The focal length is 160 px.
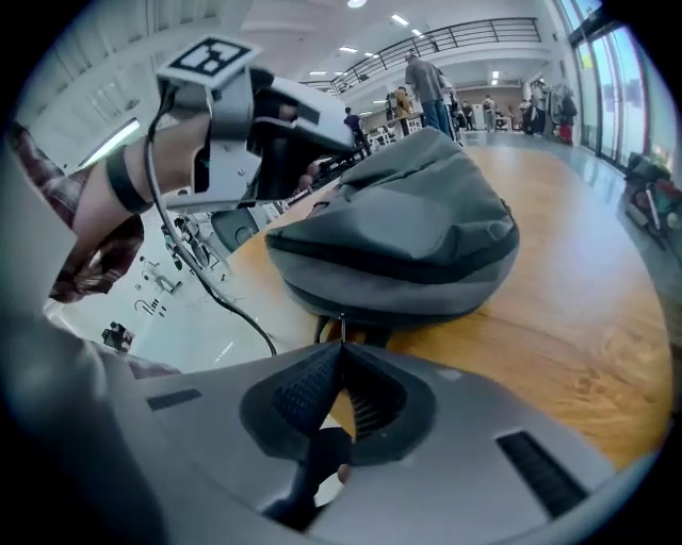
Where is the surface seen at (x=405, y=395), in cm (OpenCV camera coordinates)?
(2.4, 5.2, 5.2)

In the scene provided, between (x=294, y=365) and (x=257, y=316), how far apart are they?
8.44 inches

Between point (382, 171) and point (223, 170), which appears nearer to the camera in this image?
point (223, 170)

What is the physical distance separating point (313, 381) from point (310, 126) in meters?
0.183

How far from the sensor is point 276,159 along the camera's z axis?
131 mm

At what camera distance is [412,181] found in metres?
0.234

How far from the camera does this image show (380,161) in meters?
0.335

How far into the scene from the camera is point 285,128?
10.1 cm

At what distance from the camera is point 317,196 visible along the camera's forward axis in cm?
64.5

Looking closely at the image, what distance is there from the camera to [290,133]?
0.352ft

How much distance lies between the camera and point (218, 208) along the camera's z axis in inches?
3.61

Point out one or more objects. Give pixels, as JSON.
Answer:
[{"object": "bag", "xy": [394, 234]}]

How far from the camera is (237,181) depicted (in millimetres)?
90

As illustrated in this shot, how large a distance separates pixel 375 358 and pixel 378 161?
40.1cm

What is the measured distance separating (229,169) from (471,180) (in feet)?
0.871

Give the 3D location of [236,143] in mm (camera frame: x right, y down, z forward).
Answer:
(-73, -83, 80)

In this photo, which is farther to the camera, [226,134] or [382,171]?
[382,171]

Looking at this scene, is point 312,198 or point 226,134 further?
point 312,198
